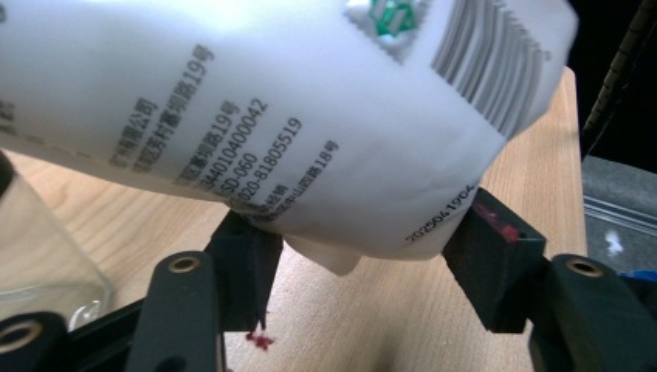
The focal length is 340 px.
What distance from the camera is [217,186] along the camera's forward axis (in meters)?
0.066

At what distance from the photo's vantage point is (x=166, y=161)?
62mm

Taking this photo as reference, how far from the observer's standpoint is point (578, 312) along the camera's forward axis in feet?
0.179

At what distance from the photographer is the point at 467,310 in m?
0.140

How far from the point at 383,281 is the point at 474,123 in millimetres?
97

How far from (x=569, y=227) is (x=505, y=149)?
0.066 m

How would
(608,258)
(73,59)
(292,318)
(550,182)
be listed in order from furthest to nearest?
(608,258) → (550,182) → (292,318) → (73,59)

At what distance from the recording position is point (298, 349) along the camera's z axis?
128 mm

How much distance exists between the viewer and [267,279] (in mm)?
81

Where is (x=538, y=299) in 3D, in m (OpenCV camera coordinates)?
(0.044, 0.024, 0.071)

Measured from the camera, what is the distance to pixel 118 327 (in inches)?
2.45

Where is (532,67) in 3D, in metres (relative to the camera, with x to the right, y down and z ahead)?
(0.042, -0.025, 0.069)

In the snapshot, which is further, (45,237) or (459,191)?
(45,237)

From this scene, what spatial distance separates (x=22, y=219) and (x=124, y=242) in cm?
6.1

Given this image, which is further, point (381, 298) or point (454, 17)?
point (381, 298)

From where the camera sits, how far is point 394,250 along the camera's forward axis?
0.085 meters

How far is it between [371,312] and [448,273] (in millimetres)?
41

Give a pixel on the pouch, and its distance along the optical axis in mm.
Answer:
(256, 117), 51 mm
